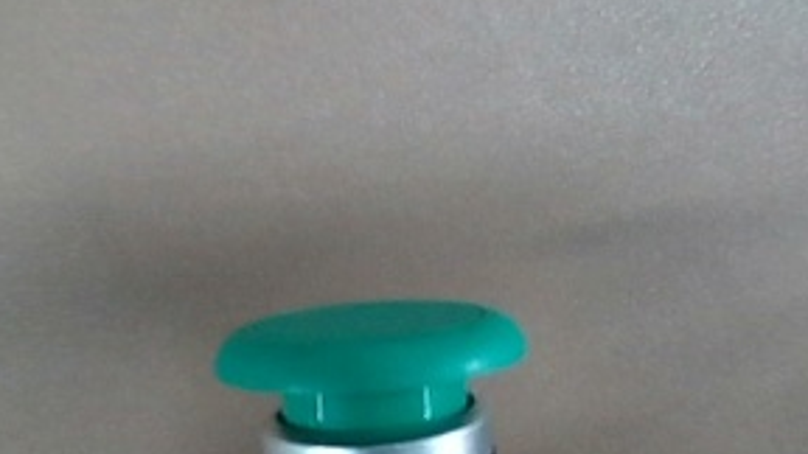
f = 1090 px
**What depth would a depth sensor at the camera report for the glossy green-capped button? (Unit: millimeters) Roughly is fine.**
The camera is 126 mm from the glossy green-capped button.

**Length of the glossy green-capped button? (Unit: millimeters) Roughly is fine.**
Around 33 mm long.

